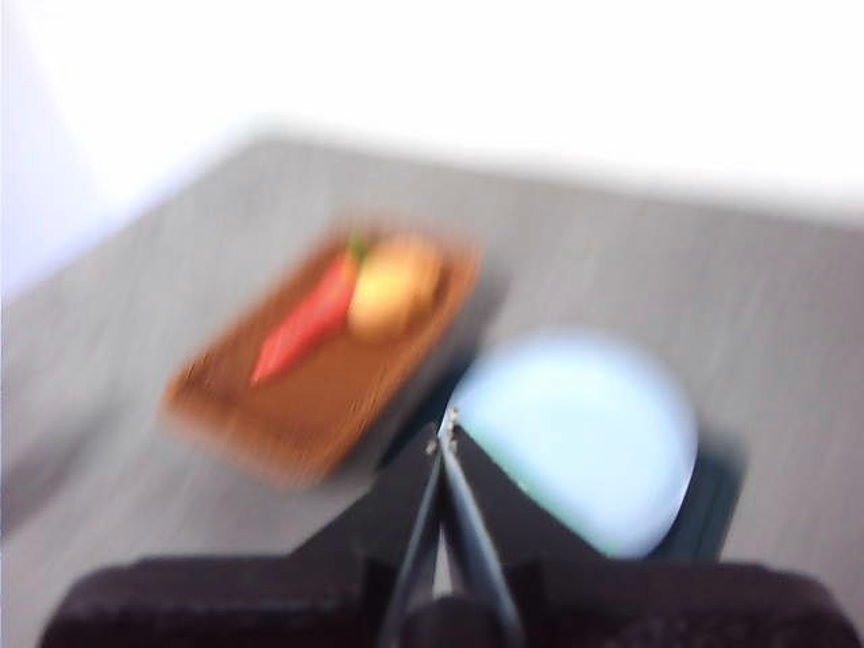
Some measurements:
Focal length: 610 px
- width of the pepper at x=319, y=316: 46mm
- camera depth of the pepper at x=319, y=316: 610mm
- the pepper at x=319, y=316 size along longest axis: 146mm
